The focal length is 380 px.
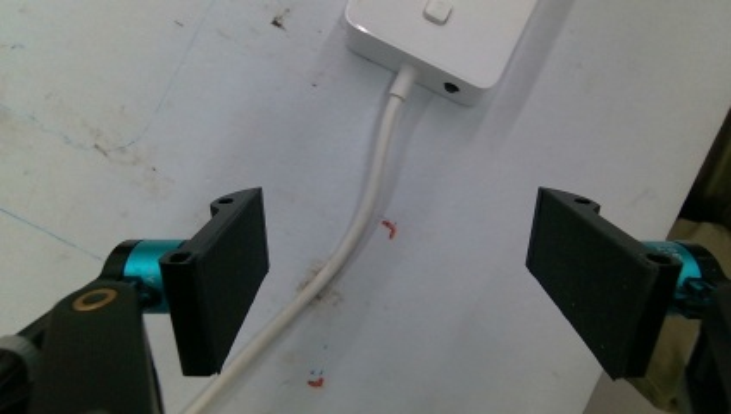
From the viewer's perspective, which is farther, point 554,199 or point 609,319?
point 554,199

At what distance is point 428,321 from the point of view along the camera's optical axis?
8.42 inches

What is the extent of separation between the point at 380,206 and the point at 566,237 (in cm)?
13.0

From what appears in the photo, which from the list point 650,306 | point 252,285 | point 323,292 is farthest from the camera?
point 323,292

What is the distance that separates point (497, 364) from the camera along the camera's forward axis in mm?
213

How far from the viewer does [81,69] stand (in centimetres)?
21.7

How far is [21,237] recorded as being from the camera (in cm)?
21.4

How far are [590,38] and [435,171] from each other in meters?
0.121

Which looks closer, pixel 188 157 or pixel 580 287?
pixel 580 287

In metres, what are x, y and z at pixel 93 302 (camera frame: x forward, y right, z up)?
(0.065, -0.047, -0.017)

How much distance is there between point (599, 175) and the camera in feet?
0.709

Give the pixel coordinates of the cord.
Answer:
(362, 225)

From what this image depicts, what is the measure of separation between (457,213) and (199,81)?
0.552ft

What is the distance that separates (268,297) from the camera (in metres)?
0.214

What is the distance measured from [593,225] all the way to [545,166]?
0.482ft

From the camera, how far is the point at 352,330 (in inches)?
8.41

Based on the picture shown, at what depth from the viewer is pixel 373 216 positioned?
0.215m

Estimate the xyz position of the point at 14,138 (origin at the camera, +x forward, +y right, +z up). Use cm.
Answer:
(21.6, -20.4, 4.0)
